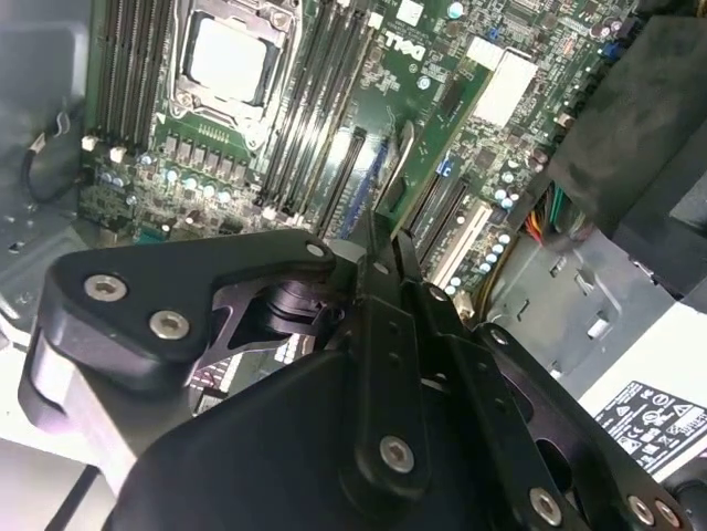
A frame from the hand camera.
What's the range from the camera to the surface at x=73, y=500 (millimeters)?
Roughly 1315 millimeters.
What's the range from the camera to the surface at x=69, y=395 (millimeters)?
Roughly 73 millimeters.
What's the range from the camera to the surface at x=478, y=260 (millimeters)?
Roughly 343 millimeters.
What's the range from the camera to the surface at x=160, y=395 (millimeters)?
Roughly 72 millimeters.
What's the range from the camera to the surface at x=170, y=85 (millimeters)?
Roughly 294 millimeters.
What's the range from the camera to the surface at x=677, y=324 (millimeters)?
Roughly 189 millimeters.
